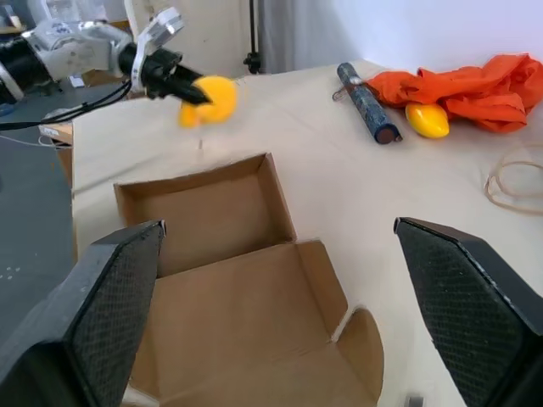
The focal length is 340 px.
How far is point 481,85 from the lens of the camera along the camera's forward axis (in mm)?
551

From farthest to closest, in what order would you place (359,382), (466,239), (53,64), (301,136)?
(301,136) → (53,64) → (359,382) → (466,239)

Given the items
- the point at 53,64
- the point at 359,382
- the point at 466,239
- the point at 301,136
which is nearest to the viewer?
the point at 466,239

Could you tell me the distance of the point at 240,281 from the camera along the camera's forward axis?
30.7 cm

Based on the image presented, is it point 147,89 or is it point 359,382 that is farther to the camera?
point 147,89

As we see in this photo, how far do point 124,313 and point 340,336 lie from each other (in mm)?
238

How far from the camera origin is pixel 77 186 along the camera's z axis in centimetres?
47.5

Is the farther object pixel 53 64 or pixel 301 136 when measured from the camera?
pixel 301 136

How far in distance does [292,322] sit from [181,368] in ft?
0.315

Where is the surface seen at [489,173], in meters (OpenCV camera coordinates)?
(0.313, -0.040, 0.467)

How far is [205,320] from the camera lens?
28.6 cm

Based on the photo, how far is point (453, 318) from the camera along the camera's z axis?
7.3cm

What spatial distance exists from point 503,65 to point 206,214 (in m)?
0.574

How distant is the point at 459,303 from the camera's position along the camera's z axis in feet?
0.233

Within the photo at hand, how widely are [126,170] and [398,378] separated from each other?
1.453 feet

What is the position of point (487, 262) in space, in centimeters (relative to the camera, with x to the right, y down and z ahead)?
(4.5, 1.2, 6.8)

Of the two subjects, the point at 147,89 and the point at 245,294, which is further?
the point at 147,89

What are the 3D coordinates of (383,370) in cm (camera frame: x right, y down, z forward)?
(8.3, 12.1, 23.9)

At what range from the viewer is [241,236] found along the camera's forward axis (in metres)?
0.358

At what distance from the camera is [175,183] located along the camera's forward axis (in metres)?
0.353

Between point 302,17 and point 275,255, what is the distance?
45.40 inches

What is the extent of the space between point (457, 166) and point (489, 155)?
0.067m

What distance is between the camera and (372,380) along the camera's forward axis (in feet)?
0.779
